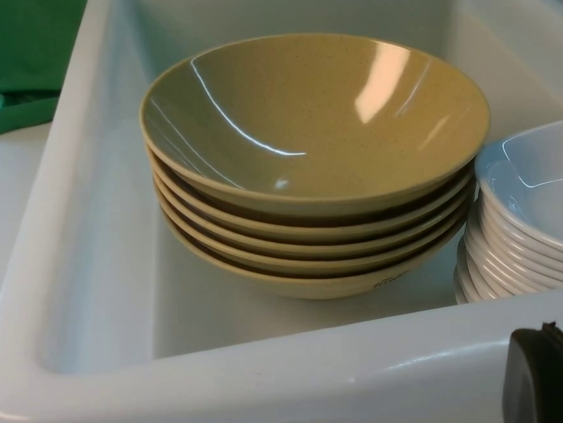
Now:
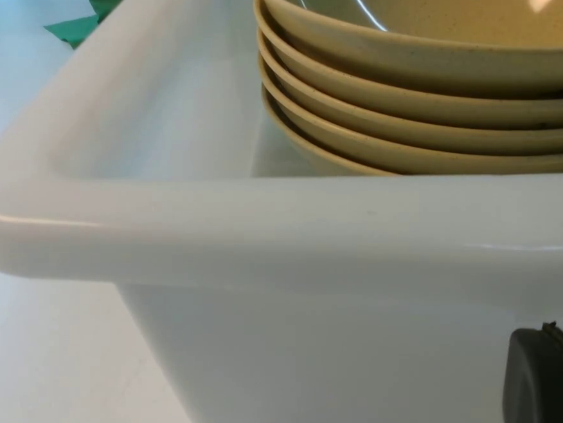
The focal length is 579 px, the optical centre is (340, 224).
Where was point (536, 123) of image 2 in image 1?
[370, 235]
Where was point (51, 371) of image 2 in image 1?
out of view
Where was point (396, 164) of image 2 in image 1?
[277, 270]
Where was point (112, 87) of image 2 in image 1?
[57, 272]
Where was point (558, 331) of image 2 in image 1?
on the gripper
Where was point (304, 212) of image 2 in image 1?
[218, 377]
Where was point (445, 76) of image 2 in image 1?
[302, 215]
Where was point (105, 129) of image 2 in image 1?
[60, 311]
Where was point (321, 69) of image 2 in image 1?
[210, 212]
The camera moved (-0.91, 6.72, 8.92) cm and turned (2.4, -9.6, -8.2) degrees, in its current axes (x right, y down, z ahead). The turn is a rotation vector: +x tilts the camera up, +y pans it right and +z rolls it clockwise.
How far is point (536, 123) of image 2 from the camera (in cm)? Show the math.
Same point in image 1: (370, 235)
Lens distortion: small
Without the rotation = (370, 235) rotated by (-2.4, 9.6, 8.2) degrees = (465, 271)
Parallax in y = 271 - 123 = 148 px
Pixels from centre = 271 - 224 = 47 px
Depth = (focal length * move down - pixels from centre * move ahead) / parallax = (579 * 6.72 - 47 * 8.92) / 148 = (3890.88 - 419.24) / 148 = 3471.64 / 148 = 23.5 cm
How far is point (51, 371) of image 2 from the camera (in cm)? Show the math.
Same point in image 1: out of view, so can't triangulate
Estimated depth ~ 29.7 cm
